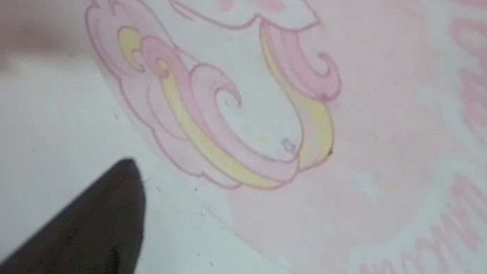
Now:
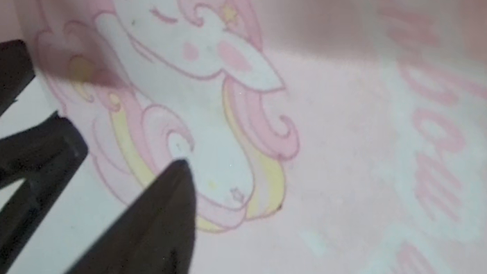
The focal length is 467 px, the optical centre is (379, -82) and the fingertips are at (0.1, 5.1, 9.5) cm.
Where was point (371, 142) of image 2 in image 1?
[412, 66]
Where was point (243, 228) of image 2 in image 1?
[298, 180]
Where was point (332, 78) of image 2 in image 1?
[364, 0]
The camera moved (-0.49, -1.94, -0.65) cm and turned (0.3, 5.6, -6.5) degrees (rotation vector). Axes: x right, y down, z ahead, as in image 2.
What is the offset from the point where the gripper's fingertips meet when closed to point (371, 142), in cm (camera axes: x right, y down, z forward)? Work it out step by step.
In image 1: (412, 66)
Lens distortion: small
Without the rotation = (412, 66) rotated by (-0.3, -5.6, 6.5) degrees = (349, 69)
Parallax in y = 69 - 142 = -73 px
Pixels from centre = 69 - (-82) = 151 px
Depth = (focal length * move down - pixels from centre * move ahead) / parallax = (467 * (-1.94) - 151 * (-0.65)) / (-73) = (-905.98 - (-98.15)) / (-73) = -807.83 / (-73) = 11.1 cm
Right of the camera: about -0.2 cm
Down from the camera: about 5.0 cm
From the fingertips = (right, down, depth) - fingertips = (-0.2, 5.0, 11.1) - (0.1, 5.1, 9.5) = (-0.3, -0.1, 1.6) cm
Between the fingers? maybe
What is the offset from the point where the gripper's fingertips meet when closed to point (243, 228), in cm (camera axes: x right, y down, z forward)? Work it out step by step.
In image 1: (298, 180)
Lens distortion: small
Without the rotation = (298, 180) rotated by (-0.3, -5.6, 6.5) degrees = (219, 176)
Parallax in y = 176 - 228 = -52 px
Pixels from centre = 176 - (-82) = 258 px
Depth = (focal length * move down - pixels from centre * move ahead) / parallax = (467 * (-1.94) - 258 * (-0.65)) / (-52) = (-905.98 - (-167.7)) / (-52) = -738.28 / (-52) = 14.2 cm
Right of the camera: about -4.1 cm
Down from the camera: about 8.8 cm
From the fingertips = (right, down, depth) - fingertips = (-4.1, 8.8, 14.2) - (0.1, 5.1, 9.5) = (-4.2, 3.7, 4.7) cm
Between the fingers? no
